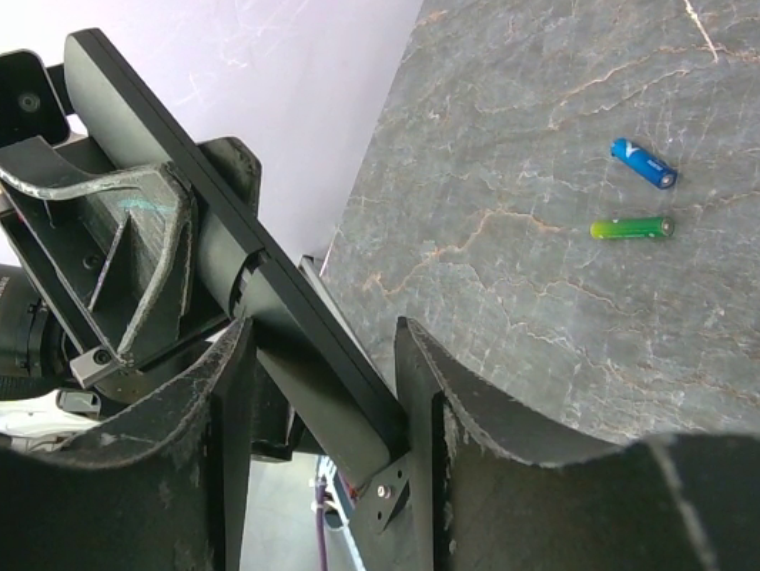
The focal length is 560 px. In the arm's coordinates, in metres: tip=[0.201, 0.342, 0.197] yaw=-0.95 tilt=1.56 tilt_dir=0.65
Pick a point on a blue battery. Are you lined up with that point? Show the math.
Blue battery: pixel (653, 169)
Going straight down, the gripper lands at: (327, 331)
Gap right in the image ≈ 0.018 m
Gap up in the image ≈ 0.131 m
Image right, in the arm's axes = (cos(yaw), sin(yaw)) = (cos(-0.95), sin(-0.95)) = (0.582, -0.813)
Image up, in the arm's axes = (-sin(yaw), cos(yaw)) = (0.813, 0.582)
Move = gap right × image right + gap up × image up = 0.018 × (0.582, -0.813) + 0.131 × (0.813, 0.582) = (0.117, 0.062) m
New position = tip + move = (0.201, 0.342) + (0.117, 0.062) = (0.318, 0.404) m
Length of the move = √(0.117² + 0.062²) = 0.132 m
Lined up (within 0.02 m)? 0.132 ≥ 0.02, so no
